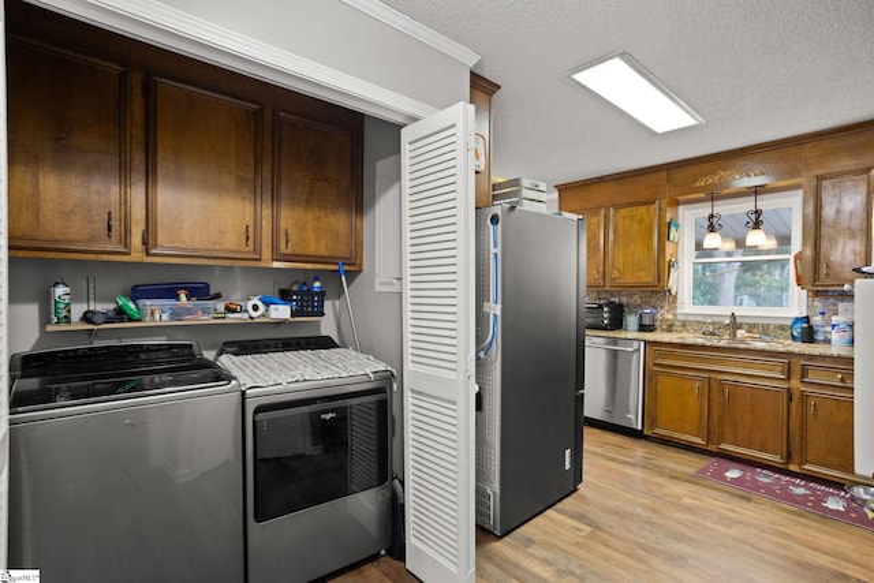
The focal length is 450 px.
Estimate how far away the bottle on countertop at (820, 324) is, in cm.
337.3
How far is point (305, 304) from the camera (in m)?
2.479
